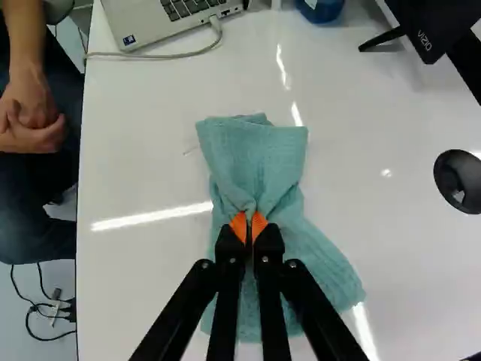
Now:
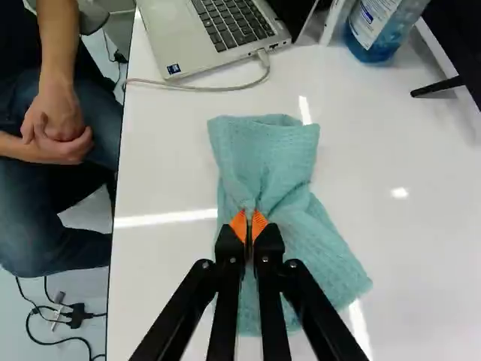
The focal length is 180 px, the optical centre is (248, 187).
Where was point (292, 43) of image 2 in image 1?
[244, 9]
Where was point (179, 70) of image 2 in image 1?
[134, 40]
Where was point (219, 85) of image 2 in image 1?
[175, 52]
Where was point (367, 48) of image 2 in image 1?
[313, 7]
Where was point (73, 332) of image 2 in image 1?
[72, 325]
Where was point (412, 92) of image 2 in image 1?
[360, 47]
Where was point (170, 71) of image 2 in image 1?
[125, 42]
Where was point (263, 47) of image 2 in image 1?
[215, 14]
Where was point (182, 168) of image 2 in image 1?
[140, 130]
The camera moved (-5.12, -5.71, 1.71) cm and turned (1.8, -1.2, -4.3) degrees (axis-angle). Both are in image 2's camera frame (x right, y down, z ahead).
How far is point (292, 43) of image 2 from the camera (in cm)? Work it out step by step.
In image 1: (244, 9)
Lens distortion: small
Corrected for the turn = (244, 9) rotated by (-1.8, 1.2, 4.3) degrees = (261, 20)
Parallax in x = 261 − 292 = -31 px
Pixels from centre = 261 − 248 = 13 px
Depth = (focal length × move right − pixels from centre × move ahead) ÷ parallax = (180 × (-5.12) − 13 × 1.71) ÷ (-31) = (-921.6 − 22.23) ÷ (-31) = -943.83 ÷ (-31) = 30.4 cm
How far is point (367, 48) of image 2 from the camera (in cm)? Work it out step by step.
In image 1: (313, 7)
Lens distortion: small
Corrected for the turn = (313, 7) rotated by (-1.8, 1.2, 4.3) degrees = (328, 22)
Parallax in x = 328 − 367 = -39 px
Pixels from centre = 328 − 248 = 80 px
Depth = (focal length × move right − pixels from centre × move ahead) ÷ parallax = (180 × (-5.12) − 80 × 1.71) ÷ (-39) = (-921.6 − 136.8) ÷ (-39) = -1058.4 ÷ (-39) = 27.1 cm
